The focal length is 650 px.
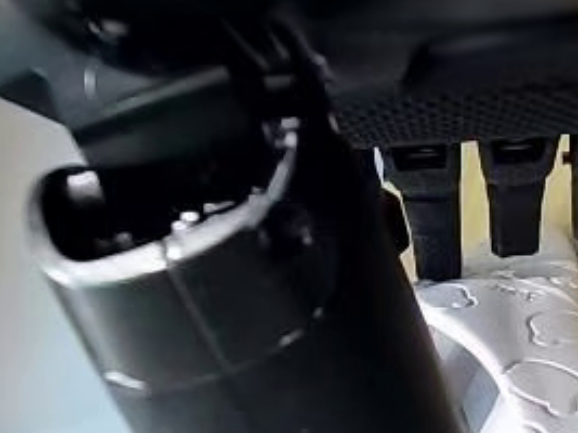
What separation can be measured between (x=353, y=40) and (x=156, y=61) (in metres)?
0.02

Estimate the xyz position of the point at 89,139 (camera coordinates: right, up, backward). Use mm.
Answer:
(-17, 6, -63)

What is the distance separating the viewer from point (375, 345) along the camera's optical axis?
2.60 inches

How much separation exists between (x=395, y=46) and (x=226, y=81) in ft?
0.05

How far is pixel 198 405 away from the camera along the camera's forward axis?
0.214ft

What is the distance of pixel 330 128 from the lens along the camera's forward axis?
0.06 meters

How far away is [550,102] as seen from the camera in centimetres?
6.6

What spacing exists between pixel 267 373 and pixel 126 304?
0.01 meters

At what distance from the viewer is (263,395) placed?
0.210ft

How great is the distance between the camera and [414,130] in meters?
0.07

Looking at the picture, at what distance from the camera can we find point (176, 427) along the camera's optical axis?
0.07 meters

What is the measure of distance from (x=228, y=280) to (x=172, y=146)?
0.01 meters

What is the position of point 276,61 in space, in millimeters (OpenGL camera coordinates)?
(-1, 12, -58)

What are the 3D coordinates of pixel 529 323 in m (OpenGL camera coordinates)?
(0.063, -0.027, -0.163)

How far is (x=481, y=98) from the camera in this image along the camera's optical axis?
6.5 centimetres

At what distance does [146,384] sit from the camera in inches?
2.55
